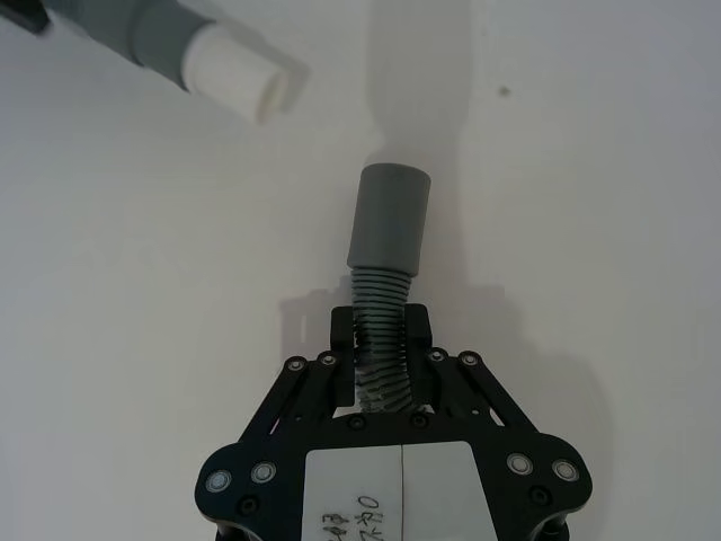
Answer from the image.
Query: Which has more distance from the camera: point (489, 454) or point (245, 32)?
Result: point (245, 32)
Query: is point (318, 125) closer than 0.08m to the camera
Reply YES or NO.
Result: NO
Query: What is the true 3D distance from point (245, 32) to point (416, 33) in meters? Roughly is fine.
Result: 0.08m
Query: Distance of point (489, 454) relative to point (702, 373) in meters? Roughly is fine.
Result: 0.12m
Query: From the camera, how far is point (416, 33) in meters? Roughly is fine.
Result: 0.19m
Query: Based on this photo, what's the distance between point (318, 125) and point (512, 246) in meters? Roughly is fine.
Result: 0.10m
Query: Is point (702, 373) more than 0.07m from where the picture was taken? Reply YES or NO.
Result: YES
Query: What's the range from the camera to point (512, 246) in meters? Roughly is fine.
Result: 0.18m
